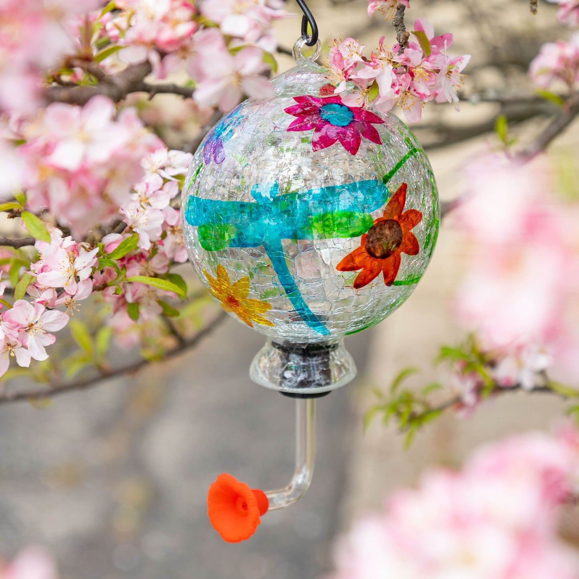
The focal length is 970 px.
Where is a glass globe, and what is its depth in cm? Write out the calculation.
Pixel: (309, 224)
Endpoints: (309, 60), (309, 391)
Size in pixels = 391 − 60 = 331 px
Physical size ≈ 14.4 cm
Distance = focal length × physical size ÷ size in pixels = 970 × 14.4 ÷ 331 = 42.2 cm
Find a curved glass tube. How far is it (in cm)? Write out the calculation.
Pixel: (300, 456)
Endpoints: (287, 506), (313, 398)
Size in pixels = √((313 − 287)² + (506 − 398)²) = 111 px
Physical size ≈ 5.9 cm
Distance = focal length × physical size ÷ size in pixels = 970 × 5.9 ÷ 111 = 51.6 cm
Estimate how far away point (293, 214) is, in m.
0.406
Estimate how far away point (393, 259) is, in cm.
42.3
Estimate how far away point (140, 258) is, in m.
0.486
